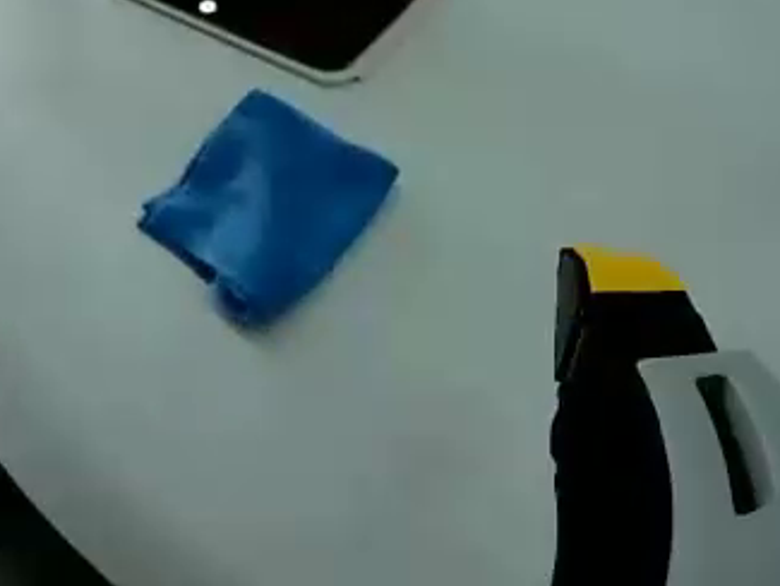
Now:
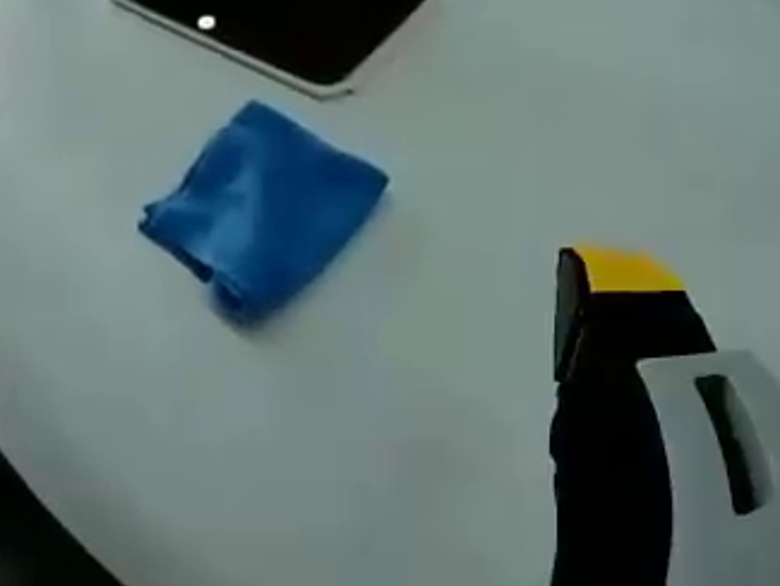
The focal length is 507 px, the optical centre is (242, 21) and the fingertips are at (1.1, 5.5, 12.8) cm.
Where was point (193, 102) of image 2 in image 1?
[193, 91]
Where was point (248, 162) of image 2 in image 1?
[251, 157]
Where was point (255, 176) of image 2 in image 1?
[259, 171]
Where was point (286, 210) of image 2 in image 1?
[293, 206]
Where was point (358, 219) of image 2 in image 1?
[367, 215]
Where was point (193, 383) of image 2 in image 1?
[196, 388]
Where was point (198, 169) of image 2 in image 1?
[198, 162]
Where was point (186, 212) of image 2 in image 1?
[186, 209]
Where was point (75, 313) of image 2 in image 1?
[74, 314]
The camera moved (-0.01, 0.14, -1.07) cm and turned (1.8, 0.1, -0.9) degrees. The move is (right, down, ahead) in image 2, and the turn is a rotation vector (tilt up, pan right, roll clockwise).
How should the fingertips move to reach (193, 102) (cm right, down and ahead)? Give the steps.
In image 1: (193, 91)
Lens distortion: small
Without the rotation = (193, 91) rotated by (-1.8, -0.1, 0.9) degrees = (191, 107)
Disparity in y = 107 - 102 = 5 px, too small to triangulate
Depth by eye ~ 31.6 cm
Right of the camera = (x - centre x) * depth / focal length = (193 - 242) * 31.6 / 507 = -3.1 cm
Down from the camera = (y - centre y) * depth / focal length = (102 - 21) * 31.6 / 507 = 5.0 cm
From the fingertips = (right, down, depth) - fingertips = (-3.1, 5.0, 31.6) - (1.1, 5.5, 12.8) = (-4.2, -0.5, 18.8) cm
Between the fingers? no
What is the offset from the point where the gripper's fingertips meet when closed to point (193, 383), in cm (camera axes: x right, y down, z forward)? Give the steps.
In image 1: (196, 388)
Lens distortion: large, but it mostly cancels out here
Without the rotation = (196, 388) rotated by (-1.8, -0.1, 0.9) degrees = (188, 412)
Disparity in y = 412 - 383 = 29 px
Pixels from centre = 412 - 21 = 391 px
Depth = (focal length * move down - pixels from centre * move ahead) / disparity = (507 * 0.14 - 391 * (-1.07)) / 29 = (70.98 - (-418.37)) / 29 = 489.35 / 29 = 16.9 cm
Right of the camera ~ -2.0 cm
Down from the camera ~ 14.8 cm
From the fingertips = (right, down, depth) - fingertips = (-2.0, 14.8, 16.9) - (1.1, 5.5, 12.8) = (-3.1, 9.3, 4.1) cm
Between the fingers? no
